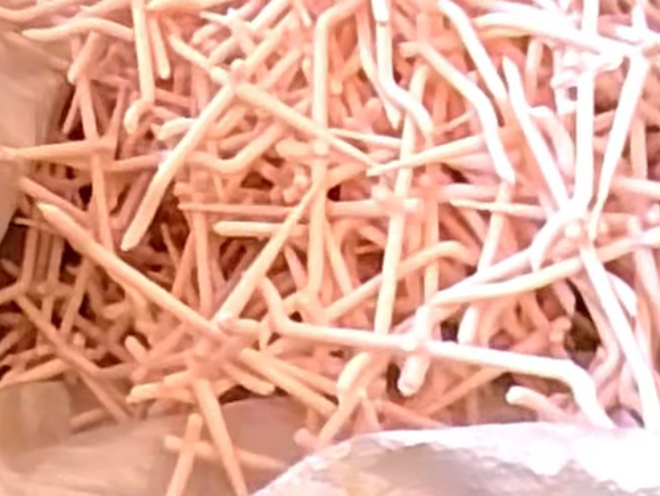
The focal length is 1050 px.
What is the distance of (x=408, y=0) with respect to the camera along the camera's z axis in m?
0.428

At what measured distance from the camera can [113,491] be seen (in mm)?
404

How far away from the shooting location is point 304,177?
0.415 meters

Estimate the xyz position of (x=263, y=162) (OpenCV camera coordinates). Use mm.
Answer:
(-28, -36, 444)

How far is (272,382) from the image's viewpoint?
39.7cm

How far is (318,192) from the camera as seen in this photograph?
1.354 ft

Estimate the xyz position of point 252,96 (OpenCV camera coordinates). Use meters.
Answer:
(-0.031, -0.060, 0.413)

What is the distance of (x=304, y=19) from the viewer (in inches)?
16.83

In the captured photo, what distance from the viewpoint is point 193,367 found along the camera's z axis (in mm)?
399

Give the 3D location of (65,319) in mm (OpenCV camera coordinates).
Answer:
(-137, 37, 549)

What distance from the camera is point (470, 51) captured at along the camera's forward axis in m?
0.415

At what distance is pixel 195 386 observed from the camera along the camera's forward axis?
40.4 centimetres
